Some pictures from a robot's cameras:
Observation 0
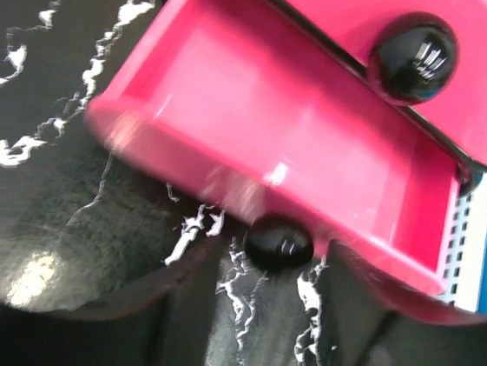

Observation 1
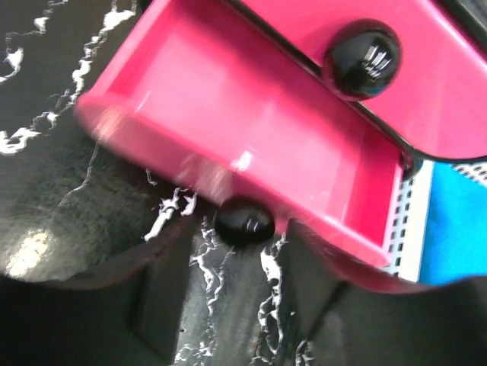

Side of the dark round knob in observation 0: right.
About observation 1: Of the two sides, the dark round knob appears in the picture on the right.
